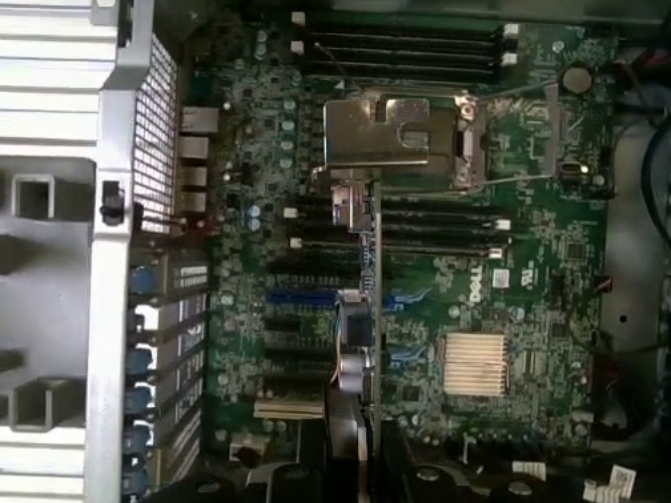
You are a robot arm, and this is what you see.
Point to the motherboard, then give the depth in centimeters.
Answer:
x=473, y=241, 37.6 centimeters
